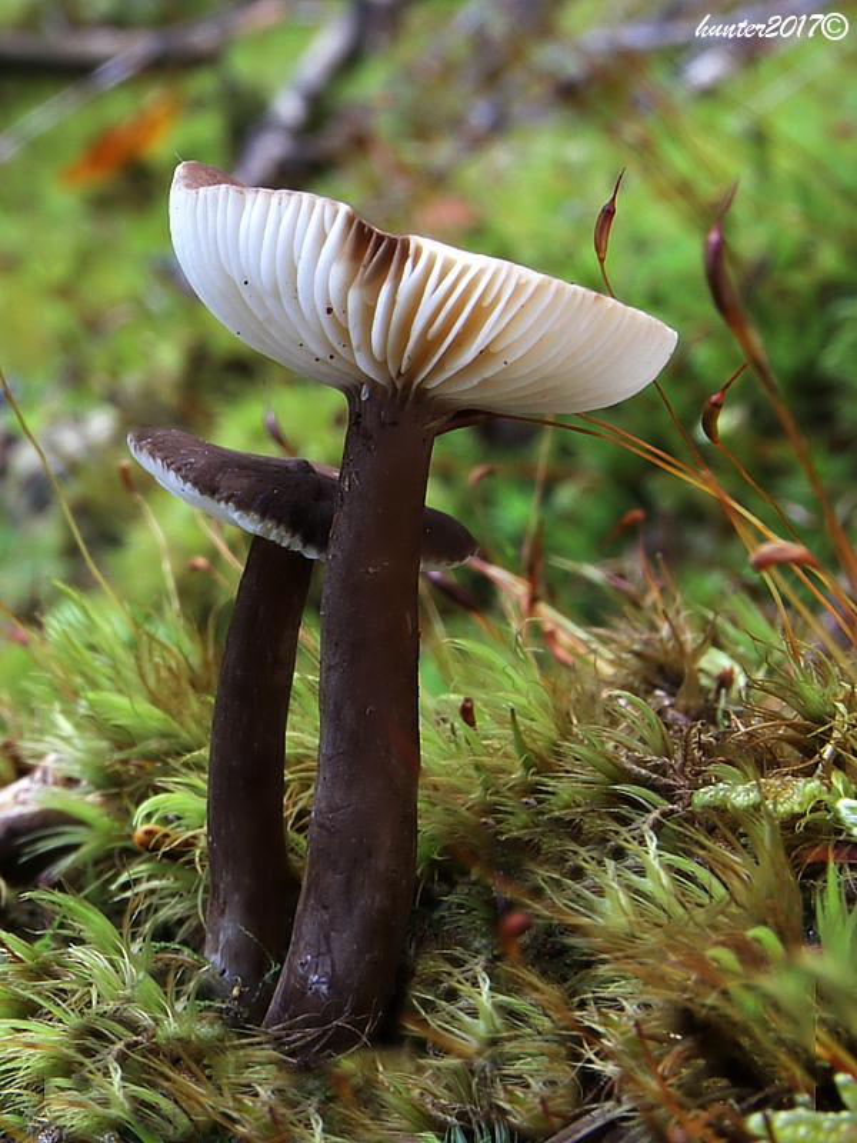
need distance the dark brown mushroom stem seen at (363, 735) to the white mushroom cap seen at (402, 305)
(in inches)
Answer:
1.2 in
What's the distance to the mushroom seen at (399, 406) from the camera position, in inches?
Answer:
4.2 in
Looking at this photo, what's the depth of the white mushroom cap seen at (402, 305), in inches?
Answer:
3.8 in
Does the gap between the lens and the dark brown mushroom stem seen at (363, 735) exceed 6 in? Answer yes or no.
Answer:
no
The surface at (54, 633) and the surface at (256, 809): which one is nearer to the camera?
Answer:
the surface at (256, 809)
